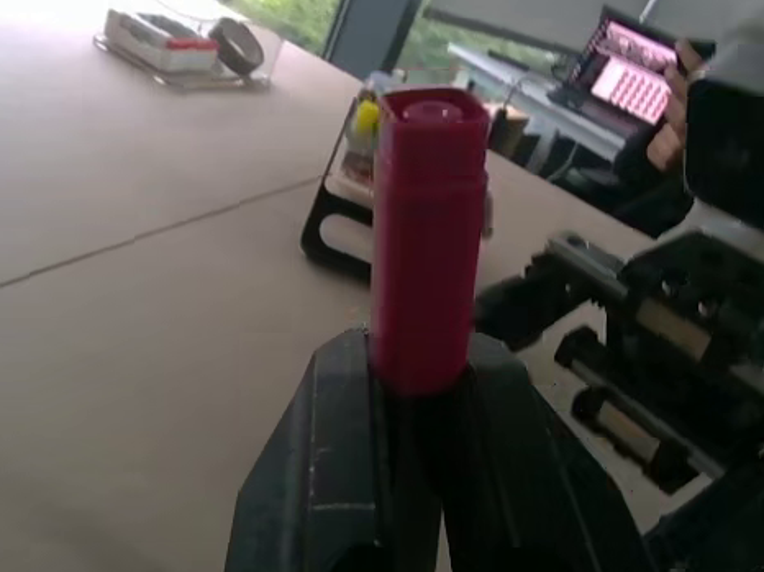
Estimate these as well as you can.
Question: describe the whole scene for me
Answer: A dark gripper is holding an upright reddish-pink object over a light tabletop, with more dark robotic hardware on the right. Behind it are a container with a black handle and some items near the far edge of the table. In the background there are windows with greenery outside, an open laptop and part of someone's hand.

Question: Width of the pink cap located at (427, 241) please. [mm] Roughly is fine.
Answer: 12mm

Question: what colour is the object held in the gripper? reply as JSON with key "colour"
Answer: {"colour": "reddish-pink"}

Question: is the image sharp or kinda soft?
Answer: It's fairly soft and grainy overall, with the background especially blurry.

